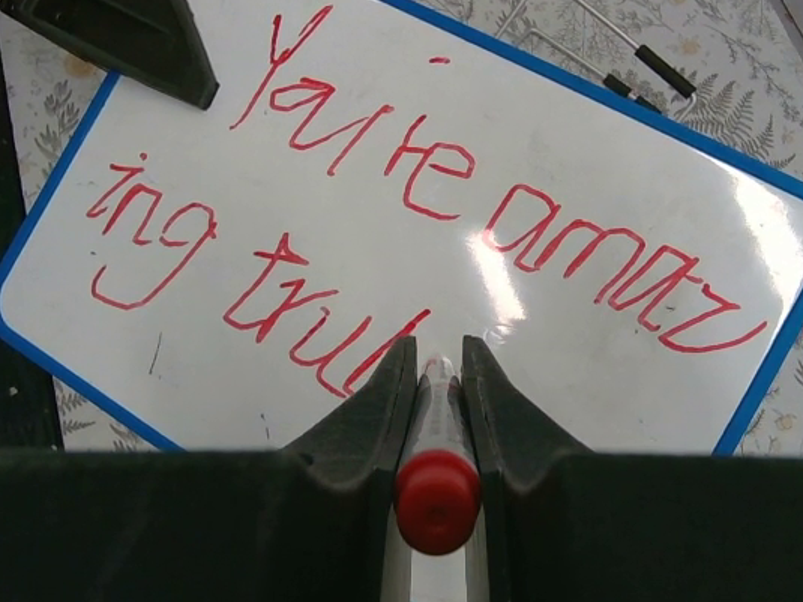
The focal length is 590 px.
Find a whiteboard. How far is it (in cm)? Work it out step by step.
Position in the image: (389, 176)
Endpoints: (79, 130), (742, 432)
Span in the image = √((742 − 79)² + (432 − 130)²) = 729 px
Physical span ≈ 29.5 cm
Depth = focal length × physical span / span in the image = 590 × 29.5 / 729 = 23.9 cm
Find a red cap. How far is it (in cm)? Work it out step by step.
Position in the image: (439, 485)
Endpoints: (437, 451), (437, 554)
Span in the image = 554 − 451 = 103 px
Physical span ≈ 1.2 cm
Depth = focal length × physical span / span in the image = 590 × 1.2 / 103 = 6.9 cm
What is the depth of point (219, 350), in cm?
23.6
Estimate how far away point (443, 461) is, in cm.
7.2
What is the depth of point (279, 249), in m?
0.24
